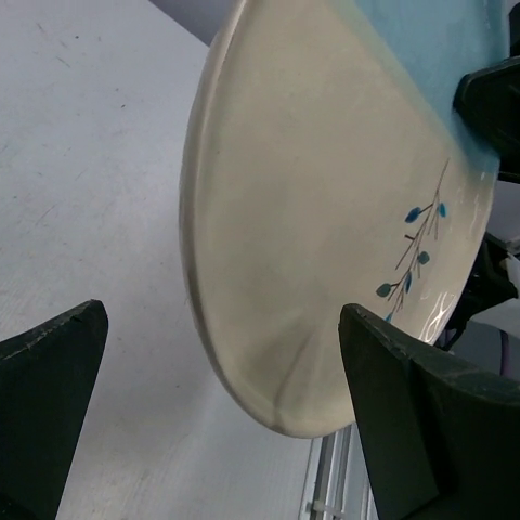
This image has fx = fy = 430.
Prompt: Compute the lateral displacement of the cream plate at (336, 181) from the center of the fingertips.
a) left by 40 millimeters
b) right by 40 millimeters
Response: b) right by 40 millimeters

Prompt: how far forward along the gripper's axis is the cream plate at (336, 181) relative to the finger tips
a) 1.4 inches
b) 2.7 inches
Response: a) 1.4 inches

